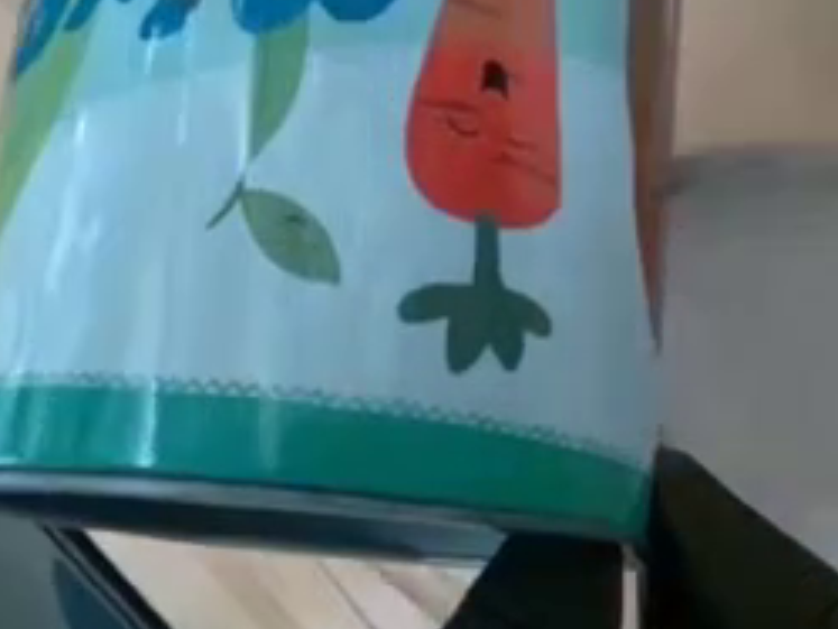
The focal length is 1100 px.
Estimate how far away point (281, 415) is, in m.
0.074
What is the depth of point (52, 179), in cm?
8.3
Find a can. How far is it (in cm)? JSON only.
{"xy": [301, 348], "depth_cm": 7.6}
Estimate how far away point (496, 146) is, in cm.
8.2
